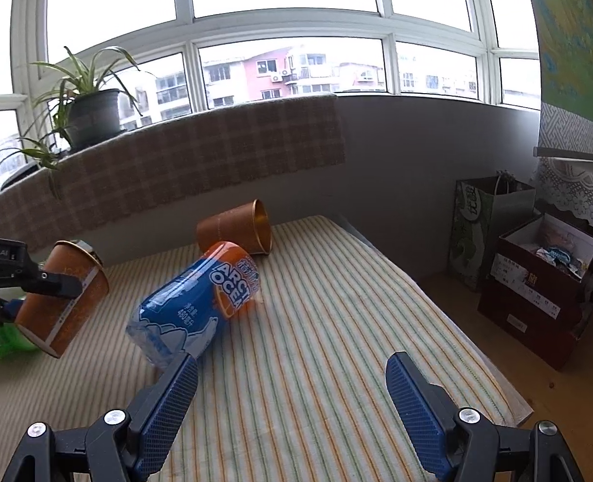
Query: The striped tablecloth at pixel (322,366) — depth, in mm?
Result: 211 millimetres, roughly.
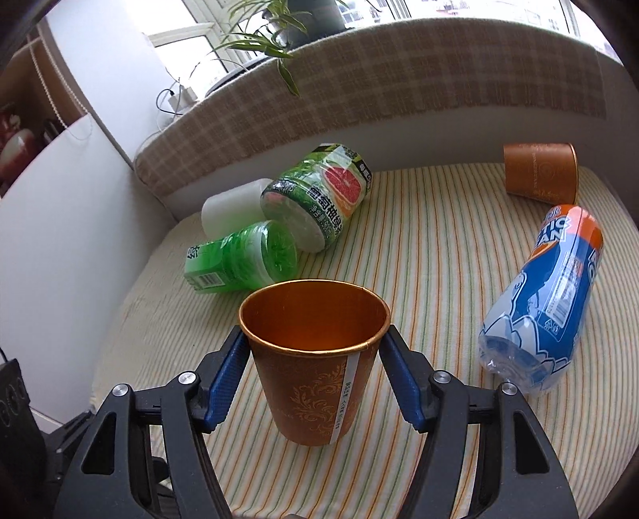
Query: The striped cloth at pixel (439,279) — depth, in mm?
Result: 181 millimetres, roughly.
